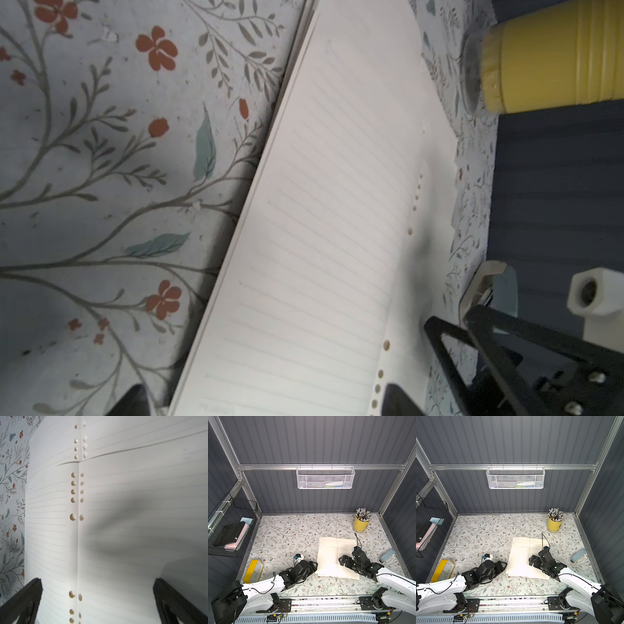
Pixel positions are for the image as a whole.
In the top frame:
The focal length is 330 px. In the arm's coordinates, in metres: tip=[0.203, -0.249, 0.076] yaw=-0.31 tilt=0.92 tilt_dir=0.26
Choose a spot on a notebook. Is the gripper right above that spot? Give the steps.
Notebook: pixel (323, 250)
Where the gripper would land: (157, 344)
Offset right in the image ~ 0.096 m
Offset up in the image ~ 0.030 m
Image right, in the arm's axes = (cos(yaw), sin(yaw)) = (cos(-0.31), sin(-0.31)) = (0.952, -0.305)
Image up, in the arm's axes = (-sin(yaw), cos(yaw)) = (0.305, 0.952)
Move = offset right * image right + offset up * image up = 0.096 * (0.952, -0.305) + 0.030 * (0.305, 0.952) = (0.101, -0.001) m
New position = tip + move = (0.203, -0.249) + (0.101, -0.001) = (0.304, -0.250) m
Length of the move = sqrt(0.101**2 + (-0.001)**2) = 0.101 m
Lined up (within 0.02 m)? 0.101 >= 0.02, so no
